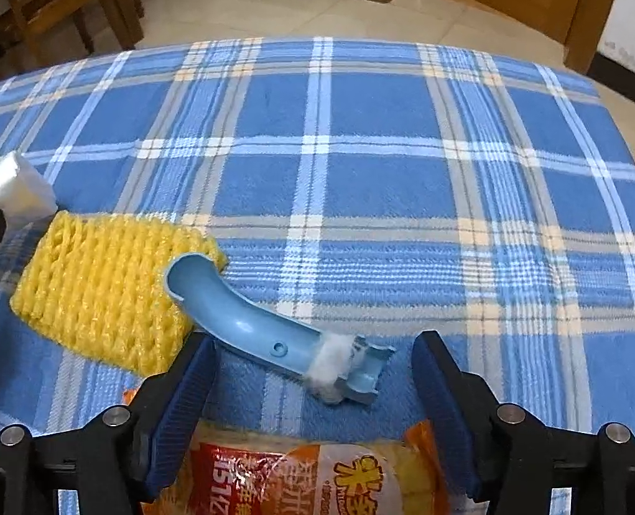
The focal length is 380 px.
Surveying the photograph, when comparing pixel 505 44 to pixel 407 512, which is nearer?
pixel 407 512

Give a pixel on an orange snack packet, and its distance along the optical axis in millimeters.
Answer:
(307, 502), 84 millimeters

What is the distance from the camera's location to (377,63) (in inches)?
8.15

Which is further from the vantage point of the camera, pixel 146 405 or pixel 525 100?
pixel 525 100

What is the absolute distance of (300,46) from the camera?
0.719ft

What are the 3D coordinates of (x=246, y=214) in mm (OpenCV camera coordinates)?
(-29, -18, 156)

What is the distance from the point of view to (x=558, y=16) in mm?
1125

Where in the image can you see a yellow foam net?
[112, 290]

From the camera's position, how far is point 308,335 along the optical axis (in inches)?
4.70

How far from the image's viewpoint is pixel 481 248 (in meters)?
0.14

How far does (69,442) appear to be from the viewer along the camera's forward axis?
0.221ft

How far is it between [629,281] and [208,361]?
173 millimetres

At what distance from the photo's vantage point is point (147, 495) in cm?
6.2

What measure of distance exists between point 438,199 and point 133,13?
5.371 ft

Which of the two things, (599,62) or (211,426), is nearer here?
(211,426)

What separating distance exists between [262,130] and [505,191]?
0.390 feet

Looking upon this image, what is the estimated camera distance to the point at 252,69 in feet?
0.69

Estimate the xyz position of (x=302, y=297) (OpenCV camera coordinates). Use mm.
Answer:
(-5, 14, 136)

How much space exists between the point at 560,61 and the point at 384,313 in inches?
62.38
